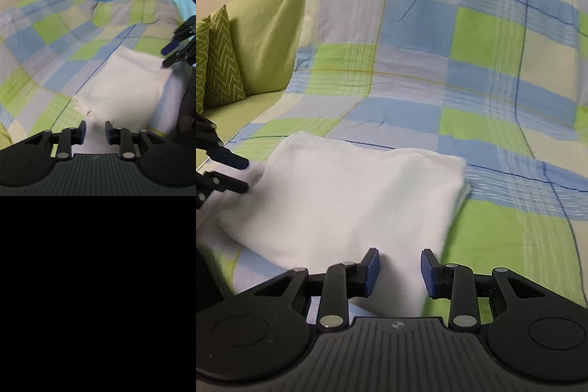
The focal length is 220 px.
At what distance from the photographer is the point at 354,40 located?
0.47 metres

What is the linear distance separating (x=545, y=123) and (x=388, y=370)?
609 millimetres

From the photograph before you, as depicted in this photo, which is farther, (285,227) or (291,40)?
(291,40)

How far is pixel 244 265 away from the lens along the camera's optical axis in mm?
173

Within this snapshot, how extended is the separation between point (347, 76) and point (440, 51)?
0.777 ft

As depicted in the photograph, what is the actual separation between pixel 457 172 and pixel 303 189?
0.16 m

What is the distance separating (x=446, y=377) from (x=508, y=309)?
0.104 ft

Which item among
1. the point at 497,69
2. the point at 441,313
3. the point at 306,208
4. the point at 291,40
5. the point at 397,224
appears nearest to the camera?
the point at 441,313

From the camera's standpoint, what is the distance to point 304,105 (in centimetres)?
47.1

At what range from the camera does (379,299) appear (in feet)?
0.43

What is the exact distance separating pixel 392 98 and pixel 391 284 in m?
0.46

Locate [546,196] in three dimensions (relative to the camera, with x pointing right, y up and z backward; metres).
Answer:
(0.207, 0.003, -0.253)

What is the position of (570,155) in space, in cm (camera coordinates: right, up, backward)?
(37.0, 9.1, -35.8)

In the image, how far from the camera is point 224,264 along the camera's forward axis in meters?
0.17

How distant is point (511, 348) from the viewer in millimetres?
42

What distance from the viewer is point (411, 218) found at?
0.18 meters

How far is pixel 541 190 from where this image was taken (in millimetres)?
262

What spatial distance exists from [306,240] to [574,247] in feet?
0.90

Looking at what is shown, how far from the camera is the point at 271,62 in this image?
0.58 m

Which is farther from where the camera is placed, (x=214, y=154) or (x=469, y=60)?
(x=469, y=60)

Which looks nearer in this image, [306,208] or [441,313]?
[441,313]

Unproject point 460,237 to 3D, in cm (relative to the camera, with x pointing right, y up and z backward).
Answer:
(6.3, -3.8, -19.7)

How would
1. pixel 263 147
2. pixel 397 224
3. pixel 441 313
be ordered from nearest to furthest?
pixel 441 313, pixel 397 224, pixel 263 147
